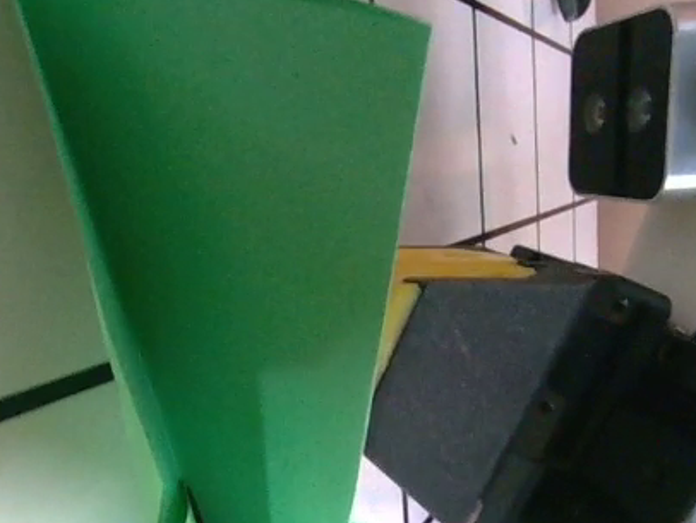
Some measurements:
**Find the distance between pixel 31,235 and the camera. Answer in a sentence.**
Relative to the camera, pixel 31,235 sits at a depth of 109 mm.

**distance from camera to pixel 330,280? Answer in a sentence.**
Looking through the camera, pixel 330,280 is about 92 mm away.

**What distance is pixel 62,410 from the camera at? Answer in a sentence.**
The depth of pixel 62,410 is 113 mm.

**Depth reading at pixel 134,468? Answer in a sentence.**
Pixel 134,468 lies at roughly 126 mm from the camera.

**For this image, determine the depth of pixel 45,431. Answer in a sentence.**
Relative to the camera, pixel 45,431 sits at a depth of 109 mm.

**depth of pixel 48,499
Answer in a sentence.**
In this image, the depth of pixel 48,499 is roughly 109 mm.

